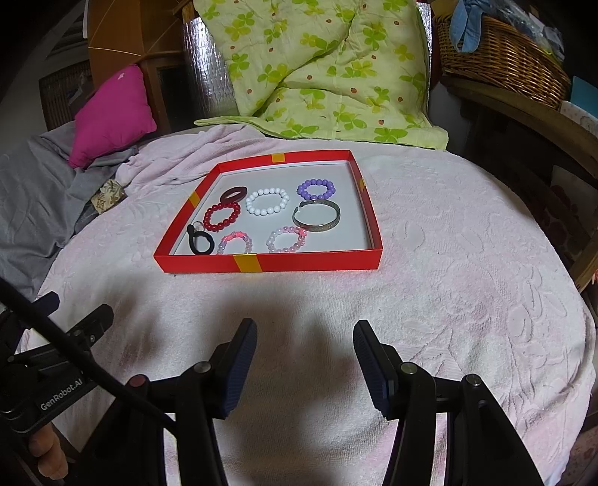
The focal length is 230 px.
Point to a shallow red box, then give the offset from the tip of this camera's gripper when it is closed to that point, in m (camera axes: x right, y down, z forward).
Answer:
[307, 261], offset (0.003, -0.039, 0.101)

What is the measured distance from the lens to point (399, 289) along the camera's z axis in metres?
0.222

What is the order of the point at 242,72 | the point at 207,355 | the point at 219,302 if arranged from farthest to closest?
the point at 242,72, the point at 219,302, the point at 207,355

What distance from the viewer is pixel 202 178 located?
19.66 inches

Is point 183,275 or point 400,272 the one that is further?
point 183,275

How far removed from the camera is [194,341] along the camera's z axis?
0.654 feet

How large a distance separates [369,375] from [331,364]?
0.101 meters

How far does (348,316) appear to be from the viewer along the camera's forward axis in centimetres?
20.6

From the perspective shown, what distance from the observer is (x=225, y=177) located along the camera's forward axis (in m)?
0.411

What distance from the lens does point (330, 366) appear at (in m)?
0.176

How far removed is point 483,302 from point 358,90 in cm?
70.9

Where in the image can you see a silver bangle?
(317,216)

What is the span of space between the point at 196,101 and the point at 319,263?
1.054 metres

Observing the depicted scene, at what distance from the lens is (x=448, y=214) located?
0.998ft

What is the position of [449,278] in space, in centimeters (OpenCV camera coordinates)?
(16.9, 1.7, 22.7)

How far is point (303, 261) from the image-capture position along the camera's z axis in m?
0.231

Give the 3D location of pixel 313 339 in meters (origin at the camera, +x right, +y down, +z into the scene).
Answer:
(0.009, 0.066, 0.194)

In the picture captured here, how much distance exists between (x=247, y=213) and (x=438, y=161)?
1.532 ft

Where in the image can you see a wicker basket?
[501,56]

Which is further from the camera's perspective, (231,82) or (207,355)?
(231,82)
